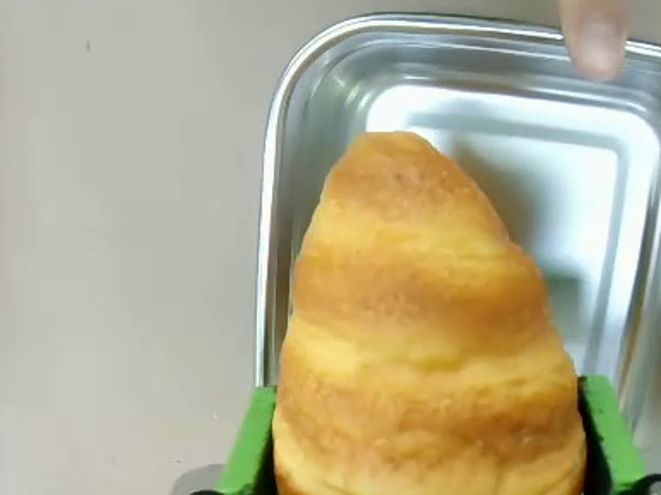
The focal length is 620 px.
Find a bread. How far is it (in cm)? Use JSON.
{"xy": [423, 381], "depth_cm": 9.9}
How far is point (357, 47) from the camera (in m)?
0.15
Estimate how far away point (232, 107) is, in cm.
21.0
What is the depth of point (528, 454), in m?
0.10
